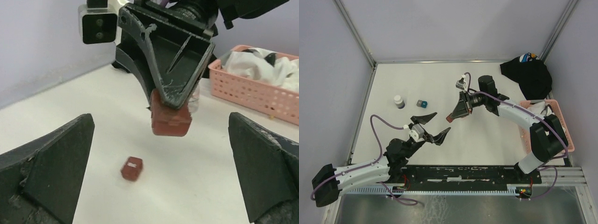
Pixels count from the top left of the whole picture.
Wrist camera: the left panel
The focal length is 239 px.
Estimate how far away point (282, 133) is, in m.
0.507
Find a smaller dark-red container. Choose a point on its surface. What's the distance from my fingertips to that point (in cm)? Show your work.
Where the fingertips would meet: at (159, 118), depth ≈ 14.9 cm
Smaller dark-red container: at (131, 169), depth ≈ 40.5 cm
Ahead = object depth − fingertip depth = 40.5 − 14.9 = 25.6 cm
Right of the fingertips ≈ -5.3 cm
Down from the fingertips ≈ 12.0 cm
Total distance = √(ahead² + right² + down²) = √(25.6² + (-5.3)² + 12.0²) = 28.8 cm
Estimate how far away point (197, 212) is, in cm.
35.9
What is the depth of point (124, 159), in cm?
45.4
